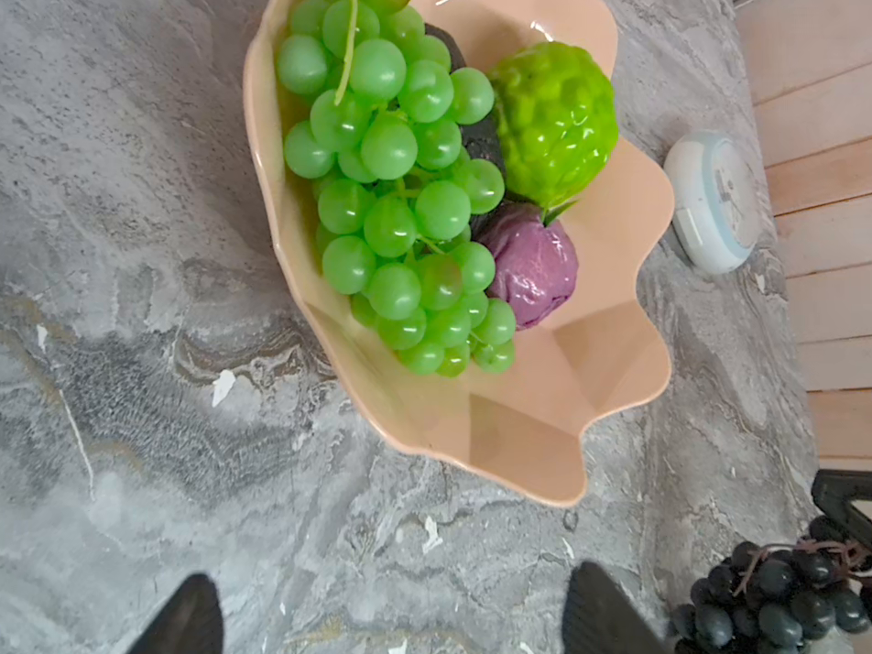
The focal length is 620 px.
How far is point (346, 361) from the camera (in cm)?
18.8
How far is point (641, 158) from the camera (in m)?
0.330
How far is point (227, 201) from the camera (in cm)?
23.8
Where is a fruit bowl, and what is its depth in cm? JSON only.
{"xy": [504, 425], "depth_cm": 25.4}
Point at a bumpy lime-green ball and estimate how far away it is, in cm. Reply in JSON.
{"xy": [552, 89], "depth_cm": 25.7}
